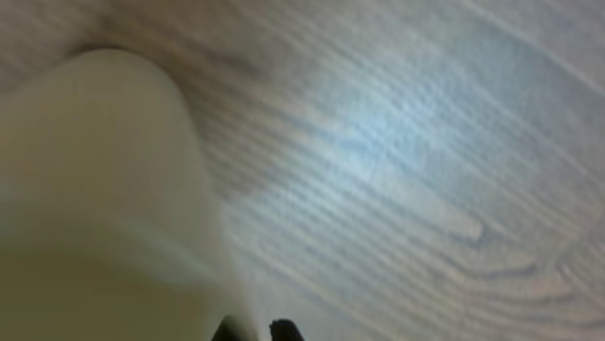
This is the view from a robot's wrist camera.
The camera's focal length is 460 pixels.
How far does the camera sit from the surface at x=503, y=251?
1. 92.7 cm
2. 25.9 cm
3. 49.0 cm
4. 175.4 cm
2.
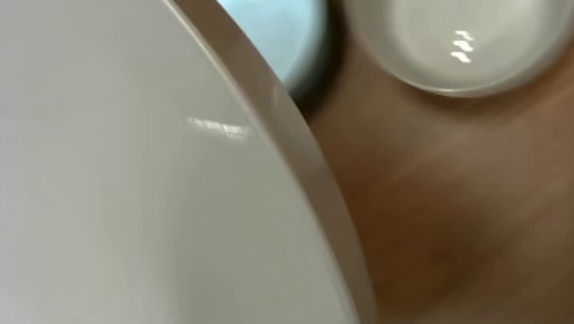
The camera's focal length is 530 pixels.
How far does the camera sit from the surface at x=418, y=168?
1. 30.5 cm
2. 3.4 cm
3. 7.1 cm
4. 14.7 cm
1.
